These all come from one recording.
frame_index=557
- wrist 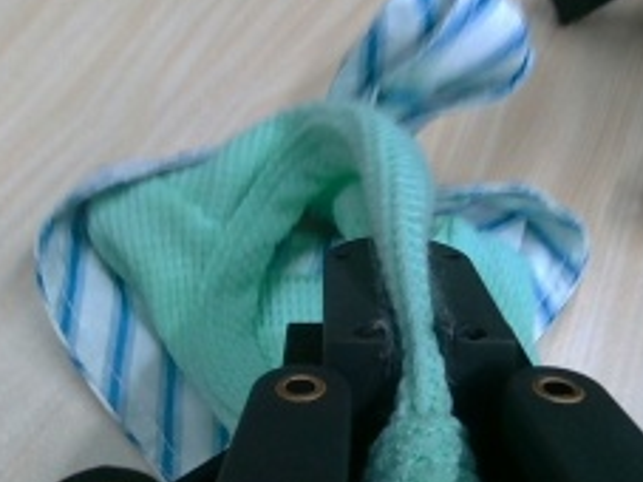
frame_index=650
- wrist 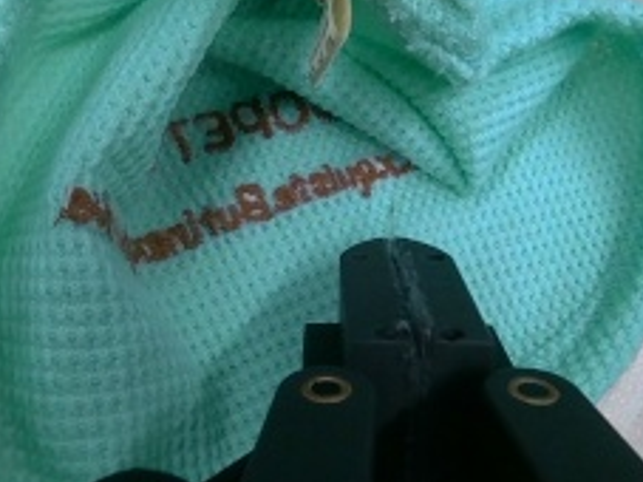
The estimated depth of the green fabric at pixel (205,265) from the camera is 0.093 meters.
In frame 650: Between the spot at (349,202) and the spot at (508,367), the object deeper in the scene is the spot at (349,202).
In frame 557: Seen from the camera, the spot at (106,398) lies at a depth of 0.151 meters.
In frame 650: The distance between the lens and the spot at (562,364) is 0.096 meters.
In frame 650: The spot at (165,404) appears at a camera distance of 0.086 meters.
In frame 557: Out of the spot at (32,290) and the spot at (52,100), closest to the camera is the spot at (32,290).
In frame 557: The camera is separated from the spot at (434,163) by 0.206 meters.
